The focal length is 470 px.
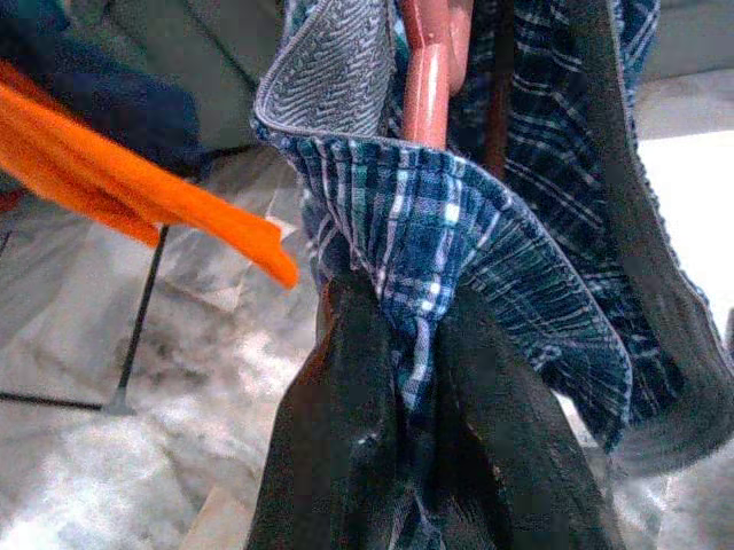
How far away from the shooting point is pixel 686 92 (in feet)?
2.900

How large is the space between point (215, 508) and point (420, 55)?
3.082ft

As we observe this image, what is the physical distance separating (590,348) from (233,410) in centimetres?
90.0

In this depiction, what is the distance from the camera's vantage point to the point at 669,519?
0.627 meters

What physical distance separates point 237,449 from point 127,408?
309 millimetres

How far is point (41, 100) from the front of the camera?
0.472 metres

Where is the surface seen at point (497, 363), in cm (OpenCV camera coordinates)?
(1.8, 1.2, 6.3)

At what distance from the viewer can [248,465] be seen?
858mm

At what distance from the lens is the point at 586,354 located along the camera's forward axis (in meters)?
0.110

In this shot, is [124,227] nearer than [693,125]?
Yes

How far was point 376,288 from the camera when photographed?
7.5 cm

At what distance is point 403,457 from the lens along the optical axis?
6.8 centimetres

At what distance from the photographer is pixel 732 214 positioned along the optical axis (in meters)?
0.783

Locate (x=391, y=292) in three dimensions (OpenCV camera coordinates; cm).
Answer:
(0.4, 0.3, 7.3)

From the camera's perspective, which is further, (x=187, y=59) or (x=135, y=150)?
(x=187, y=59)

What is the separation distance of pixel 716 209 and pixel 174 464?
110.7 cm

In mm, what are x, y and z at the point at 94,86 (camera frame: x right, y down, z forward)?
(-270, -186, 457)

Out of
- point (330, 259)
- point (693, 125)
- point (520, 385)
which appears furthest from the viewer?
point (693, 125)

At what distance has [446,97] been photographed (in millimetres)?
94

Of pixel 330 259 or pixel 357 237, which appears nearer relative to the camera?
pixel 357 237

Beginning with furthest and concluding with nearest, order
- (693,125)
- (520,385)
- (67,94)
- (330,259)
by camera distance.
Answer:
(693,125), (67,94), (330,259), (520,385)

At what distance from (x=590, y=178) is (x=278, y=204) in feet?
3.272

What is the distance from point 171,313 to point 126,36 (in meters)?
0.573
